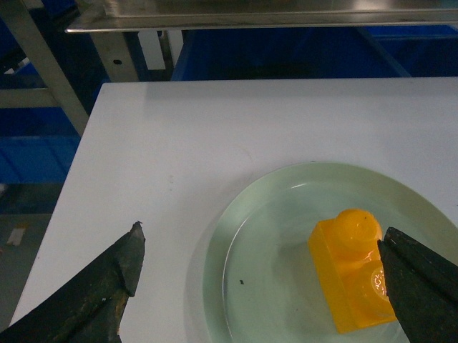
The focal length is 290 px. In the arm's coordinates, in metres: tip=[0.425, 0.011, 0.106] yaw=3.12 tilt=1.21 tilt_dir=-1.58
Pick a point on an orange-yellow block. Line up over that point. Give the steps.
Orange-yellow block: at (342, 242)
Where the gripper would land: (257, 323)
Gap right in the image ≈ 0.047 m
Gap up in the image ≈ 0.028 m
Image right, in the arm's axes = (cos(yaw), sin(yaw)) = (cos(3.12), sin(3.12)) = (-1.000, 0.022)
Image up, in the arm's axes = (-sin(yaw), cos(yaw)) = (-0.022, -1.000)
Move = gap right × image right + gap up × image up = 0.047 × (-1.000, 0.022) + 0.028 × (-0.022, -1.000) = (-0.048, -0.027) m
Target = tip + move = (0.425, 0.011) + (-0.048, -0.027) = (0.377, -0.016) m
Length of the move = √((-0.048)² + (-0.027)²) = 0.055 m
Lined up before moving (within 0.02 m)? 0.055 ≥ 0.02, so no
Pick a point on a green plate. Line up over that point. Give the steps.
Green plate: at (262, 294)
Where the gripper would land: (257, 323)
Gap right in the image ≈ 0.006 m
Gap up in the image ≈ 0.018 m
Image right, in the arm's axes = (cos(yaw), sin(yaw)) = (cos(3.12), sin(3.12)) = (-1.000, 0.022)
Image up, in the arm's axes = (-sin(yaw), cos(yaw)) = (-0.022, -1.000)
Move = gap right × image right + gap up × image up = 0.006 × (-1.000, 0.022) + 0.018 × (-0.022, -1.000) = (-0.006, -0.018) m
Target = tip + move = (0.425, 0.011) + (-0.006, -0.018) = (0.419, -0.007) m
Length of the move = √((-0.006)² + (-0.018)²) = 0.019 m
Lined up before moving (within 0.02 m)? 0.019 < 0.02, so yes
